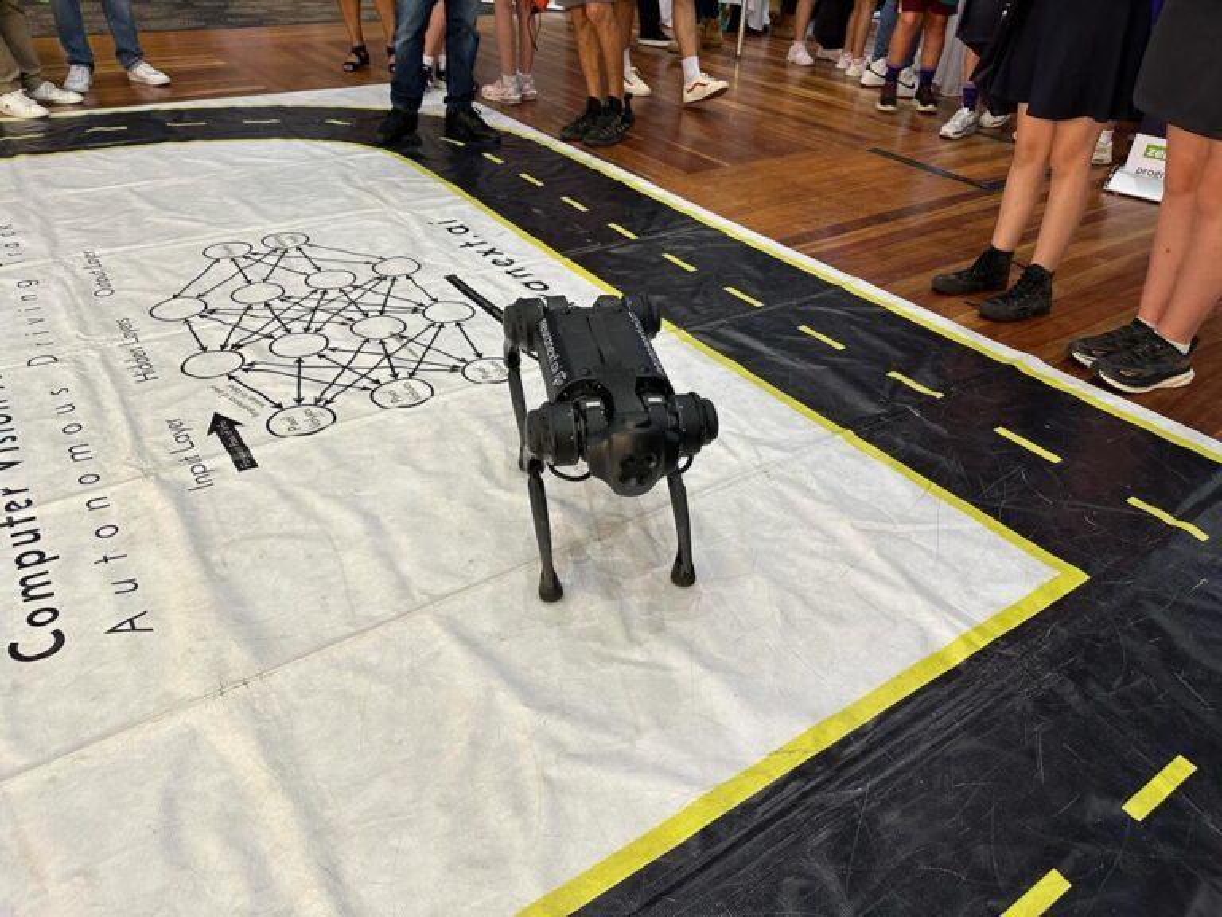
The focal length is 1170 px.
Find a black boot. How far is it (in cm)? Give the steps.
Pixel: (977, 274)
Edge pixels: (936, 292), (1012, 260)
Size in pixels = √((1012 - 936)² + (292 - 260)²) = 82 px
Physical size ≈ 21.1 cm
Depth = focal length · physical size / size in pixels = 1170 · 21.1 / 82 = 301.1 cm
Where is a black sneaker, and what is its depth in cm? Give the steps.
Pixel: (1148, 366)
Edge pixels: (1095, 373), (1190, 362)
Size in pixels = √((1190 - 1095)² + (373 - 362)²) = 96 px
Physical size ≈ 21.2 cm
Depth = focal length · physical size / size in pixels = 1170 · 21.2 / 96 = 258.4 cm
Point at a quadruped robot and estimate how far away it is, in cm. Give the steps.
Pixel: (602, 411)
Edge pixels: (560, 296), (675, 583)
Size in pixels = √((675 - 560)² + (583 - 296)²) = 309 px
Physical size ≈ 49.1 cm
Depth = focal length · physical size / size in pixels = 1170 · 49.1 / 309 = 185.9 cm
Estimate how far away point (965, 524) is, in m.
2.161
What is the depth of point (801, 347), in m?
2.688
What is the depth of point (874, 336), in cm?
275.2
